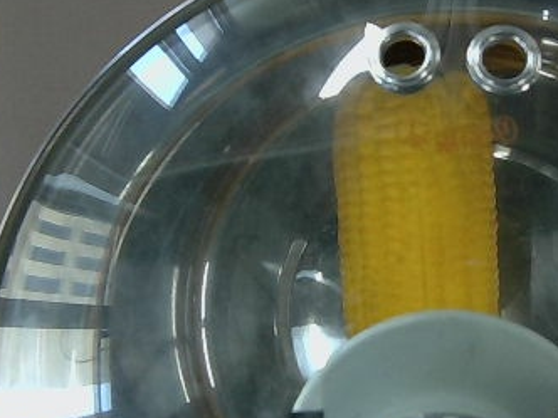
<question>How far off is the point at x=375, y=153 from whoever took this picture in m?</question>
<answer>0.224 meters</answer>
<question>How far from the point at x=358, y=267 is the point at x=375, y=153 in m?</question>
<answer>0.036 meters</answer>
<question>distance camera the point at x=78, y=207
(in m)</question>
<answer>0.208 meters</answer>
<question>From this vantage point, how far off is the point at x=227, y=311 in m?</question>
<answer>0.271 meters</answer>
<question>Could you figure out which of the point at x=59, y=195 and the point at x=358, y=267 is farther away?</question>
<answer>The point at x=358, y=267</answer>
